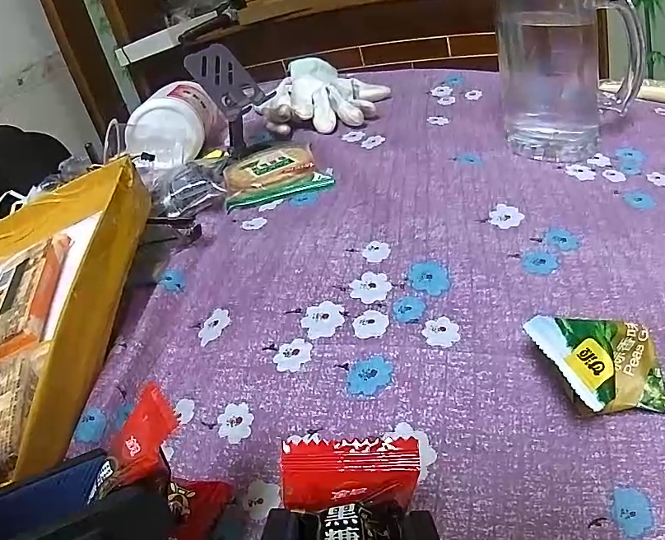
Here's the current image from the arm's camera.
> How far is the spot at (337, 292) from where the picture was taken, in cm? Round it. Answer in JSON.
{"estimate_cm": 27}
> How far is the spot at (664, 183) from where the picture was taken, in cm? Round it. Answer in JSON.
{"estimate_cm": 31}
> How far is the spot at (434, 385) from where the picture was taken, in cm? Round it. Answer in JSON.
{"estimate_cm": 21}
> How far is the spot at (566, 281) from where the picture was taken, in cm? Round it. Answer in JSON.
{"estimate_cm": 24}
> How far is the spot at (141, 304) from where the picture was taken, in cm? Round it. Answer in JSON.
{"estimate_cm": 31}
